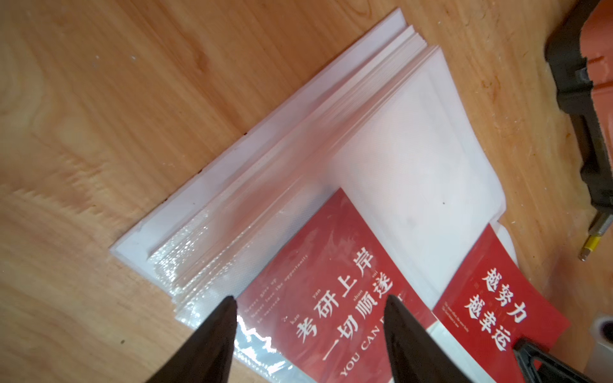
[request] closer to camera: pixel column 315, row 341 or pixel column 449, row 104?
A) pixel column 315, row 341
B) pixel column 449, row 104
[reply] A
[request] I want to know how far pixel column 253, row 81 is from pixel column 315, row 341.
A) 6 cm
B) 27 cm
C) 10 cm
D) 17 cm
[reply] D
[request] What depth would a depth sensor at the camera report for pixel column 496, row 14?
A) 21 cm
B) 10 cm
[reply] A
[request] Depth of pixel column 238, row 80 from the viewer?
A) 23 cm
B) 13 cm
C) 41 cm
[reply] B
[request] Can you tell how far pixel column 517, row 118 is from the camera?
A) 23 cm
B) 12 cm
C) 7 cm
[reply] A
